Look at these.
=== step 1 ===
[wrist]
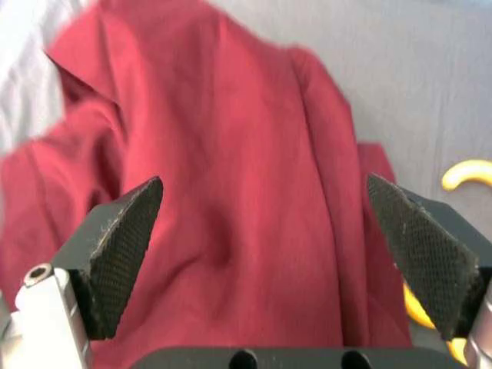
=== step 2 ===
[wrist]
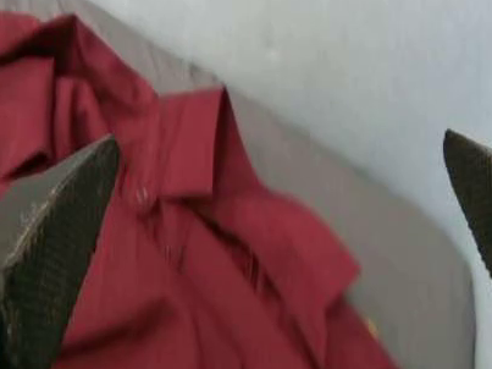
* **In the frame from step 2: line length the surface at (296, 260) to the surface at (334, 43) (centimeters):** 22.5
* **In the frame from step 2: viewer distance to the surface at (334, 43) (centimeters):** 49.8
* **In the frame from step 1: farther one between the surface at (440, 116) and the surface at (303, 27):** surface at (303, 27)
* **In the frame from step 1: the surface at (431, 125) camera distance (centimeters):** 21.5
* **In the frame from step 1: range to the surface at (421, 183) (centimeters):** 20.6
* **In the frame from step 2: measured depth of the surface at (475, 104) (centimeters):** 44.7
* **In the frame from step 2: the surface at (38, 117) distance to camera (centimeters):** 36.0
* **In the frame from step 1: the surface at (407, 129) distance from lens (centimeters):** 21.7
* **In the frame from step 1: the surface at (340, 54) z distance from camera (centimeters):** 24.1
